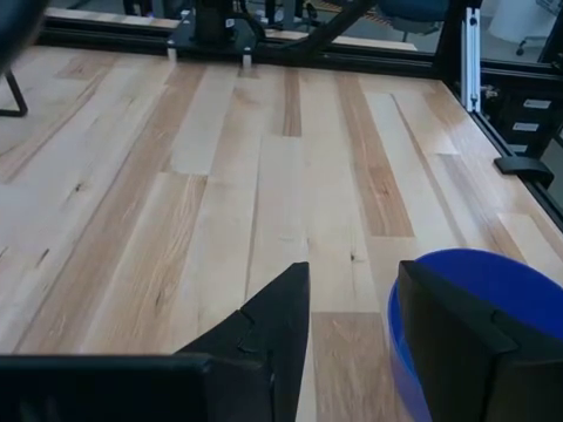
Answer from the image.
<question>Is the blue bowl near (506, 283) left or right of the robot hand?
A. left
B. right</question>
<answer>B</answer>
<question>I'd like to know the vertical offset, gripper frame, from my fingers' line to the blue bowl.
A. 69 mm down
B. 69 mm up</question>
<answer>A</answer>
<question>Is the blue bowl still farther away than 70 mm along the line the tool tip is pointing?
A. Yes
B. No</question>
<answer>A</answer>
